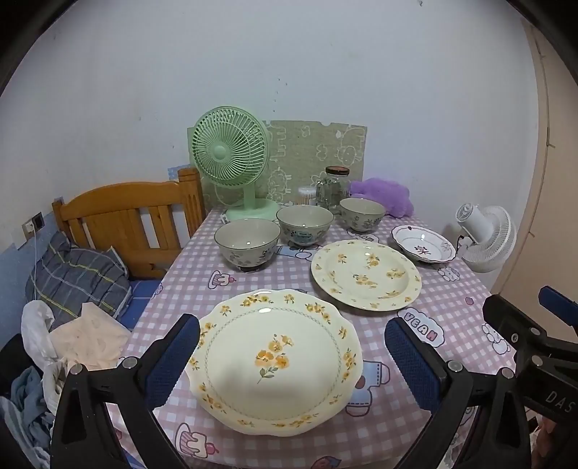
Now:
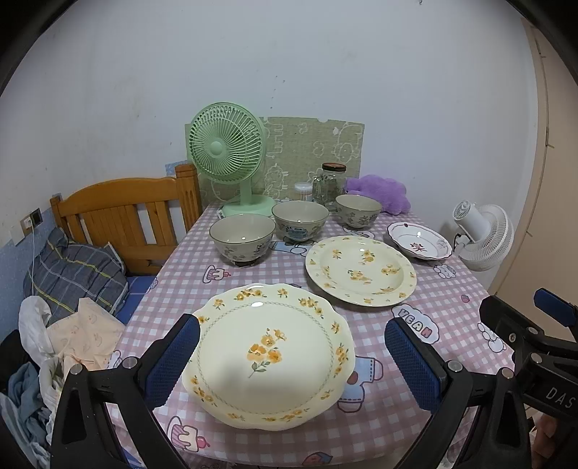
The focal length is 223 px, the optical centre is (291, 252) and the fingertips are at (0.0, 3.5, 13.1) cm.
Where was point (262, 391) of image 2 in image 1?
[269, 396]
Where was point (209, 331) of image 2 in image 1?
[216, 338]
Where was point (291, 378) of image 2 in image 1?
[298, 383]
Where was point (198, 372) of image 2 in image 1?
[206, 379]
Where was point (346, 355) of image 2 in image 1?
[354, 360]
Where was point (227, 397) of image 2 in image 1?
[236, 403]
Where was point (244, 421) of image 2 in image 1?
[253, 428]
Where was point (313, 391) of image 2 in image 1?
[321, 396]
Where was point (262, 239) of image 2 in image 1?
[268, 245]
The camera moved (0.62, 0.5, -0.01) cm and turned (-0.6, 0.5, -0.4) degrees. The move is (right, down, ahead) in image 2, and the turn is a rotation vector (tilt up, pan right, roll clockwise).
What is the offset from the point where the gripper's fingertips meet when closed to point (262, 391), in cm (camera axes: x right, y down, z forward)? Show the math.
Match in image 1: (269, 396)
Lens distortion: too large to triangulate
Depth: about 21.4 cm
Right of the camera: about -3.3 cm
Down from the camera: about 15.8 cm
Offset = (right, down, depth) - fingertips = (-3.3, 15.8, 21.4) - (0.0, 3.5, 13.1) = (-3.3, 12.3, 8.3) cm
Would closing now pinch that exact spot? no
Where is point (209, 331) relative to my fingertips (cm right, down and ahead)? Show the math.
Match in image 1: (216, 338)
Lens distortion: small
Corrected for the turn = (216, 338) rotated by (0.6, -0.5, 0.4) degrees = (214, 335)
Parallax in x = 214 - 209 = 5 px, too small to triangulate
Depth: about 27.2 cm
Right of the camera: about -11.0 cm
Down from the camera: about 10.8 cm
Offset = (right, down, depth) - fingertips = (-11.0, 10.8, 27.2) - (0.0, 3.5, 13.1) = (-11.0, 7.3, 14.1) cm
Would closing now pinch that exact spot? no
